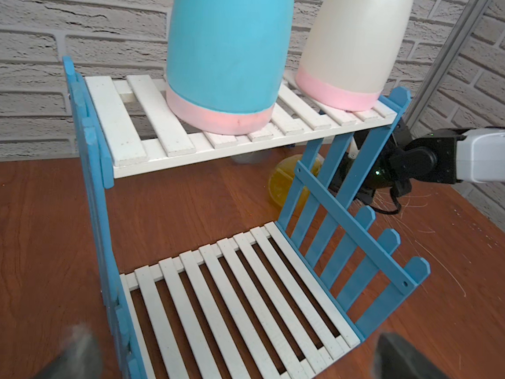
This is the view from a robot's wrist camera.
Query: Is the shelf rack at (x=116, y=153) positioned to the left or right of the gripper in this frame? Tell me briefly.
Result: Easy: left.
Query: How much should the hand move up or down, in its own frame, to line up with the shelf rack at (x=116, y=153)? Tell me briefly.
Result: Go 0.023 metres up.
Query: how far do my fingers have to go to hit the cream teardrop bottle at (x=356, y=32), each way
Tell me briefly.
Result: 0.095 metres to the right, 0.078 metres up and 0.202 metres forward.
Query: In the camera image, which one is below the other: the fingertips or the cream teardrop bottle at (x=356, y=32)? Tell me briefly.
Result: The fingertips appear below the cream teardrop bottle at (x=356, y=32) in the camera image.
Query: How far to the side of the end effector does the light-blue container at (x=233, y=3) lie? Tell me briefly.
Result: 0.003 metres to the left, roughly.
